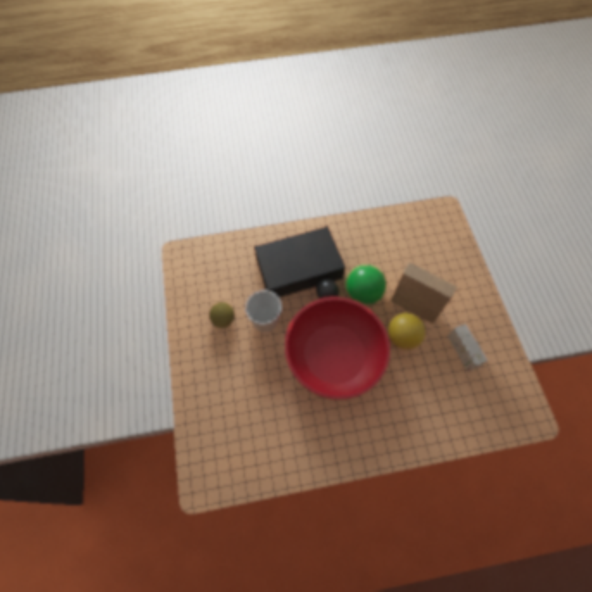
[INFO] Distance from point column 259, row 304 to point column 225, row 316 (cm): 6
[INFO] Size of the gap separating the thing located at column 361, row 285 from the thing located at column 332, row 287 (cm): 1
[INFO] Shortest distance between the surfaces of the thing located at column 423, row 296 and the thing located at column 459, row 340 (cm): 3
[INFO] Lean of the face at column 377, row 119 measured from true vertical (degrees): 90
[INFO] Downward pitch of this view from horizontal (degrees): 66
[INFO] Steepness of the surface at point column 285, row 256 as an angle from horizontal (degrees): 0
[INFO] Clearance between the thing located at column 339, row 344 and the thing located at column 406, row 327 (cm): 1
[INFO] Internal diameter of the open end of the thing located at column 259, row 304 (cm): 5
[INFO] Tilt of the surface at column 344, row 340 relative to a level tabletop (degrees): 0
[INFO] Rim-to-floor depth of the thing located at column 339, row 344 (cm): 4
